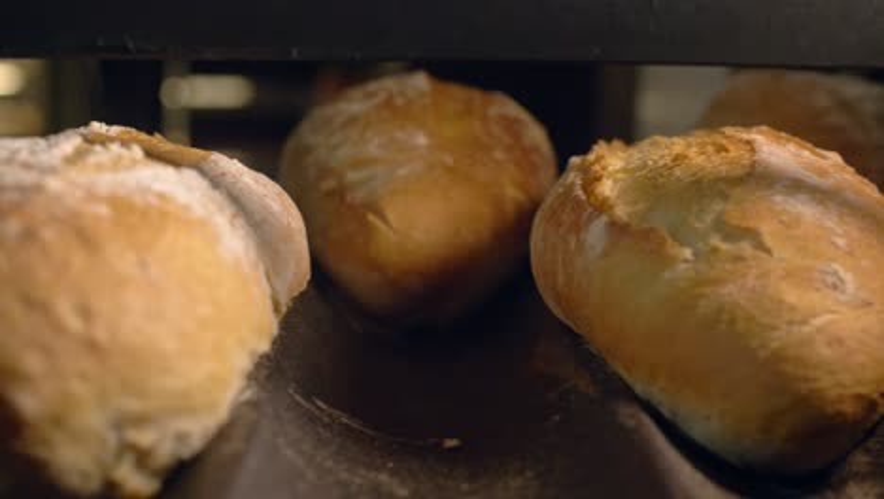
How far apart are the bread roll located at [418, 191] and the surface at [397, 36] in real space, point to point? Tell me briefly.
=> Close to 92 mm.
Estimate the real-world distance between the surface at [420, 38] and the surface at [218, 10]. Tell me briefly.
=> 66 mm or so.
Let me know whether the surface at [397, 36] is farther from the camera than 700 mm. Answer yes or no.
=> No.
Can you tell me whether the surface at [420, 38] or the bread roll located at [418, 191] is closer to the camera? Tell me briefly.
=> The surface at [420, 38] is in front.
Need depth of the surface at [59, 237] from the camera. Tell me briefly.
=> Around 390 mm.
Along the viewing direction, how far away is the surface at [218, 10]? Tell me briefly.
=> About 469 mm.
